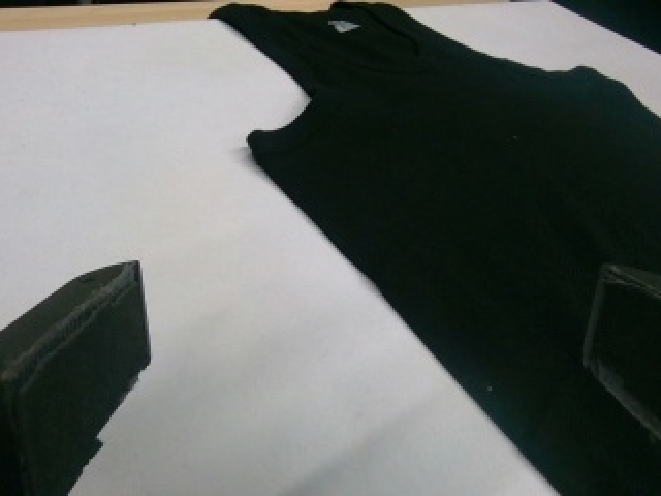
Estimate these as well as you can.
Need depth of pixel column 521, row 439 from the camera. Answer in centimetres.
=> Around 17.2 centimetres.
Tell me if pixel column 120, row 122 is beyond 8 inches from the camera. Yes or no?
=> yes
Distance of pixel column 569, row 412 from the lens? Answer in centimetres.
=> Maybe 18.4 centimetres.
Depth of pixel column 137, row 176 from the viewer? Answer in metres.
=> That's 0.231 metres.
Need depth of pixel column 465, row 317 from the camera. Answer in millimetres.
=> About 208 millimetres.
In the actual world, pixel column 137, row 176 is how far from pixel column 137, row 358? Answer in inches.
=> I get 6.6 inches.
